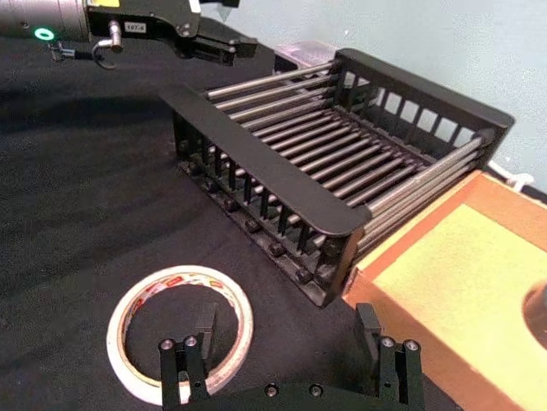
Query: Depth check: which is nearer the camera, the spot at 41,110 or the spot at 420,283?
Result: spot at 420,283
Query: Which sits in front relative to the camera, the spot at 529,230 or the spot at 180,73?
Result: spot at 529,230
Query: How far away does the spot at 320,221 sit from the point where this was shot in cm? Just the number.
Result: 19.0
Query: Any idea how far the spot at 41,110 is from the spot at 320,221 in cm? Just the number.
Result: 40.6
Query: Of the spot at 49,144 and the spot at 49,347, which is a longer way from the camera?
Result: spot at 49,144
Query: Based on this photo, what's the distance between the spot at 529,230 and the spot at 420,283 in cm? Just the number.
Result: 13.7
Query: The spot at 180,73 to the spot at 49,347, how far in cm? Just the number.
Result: 44.5
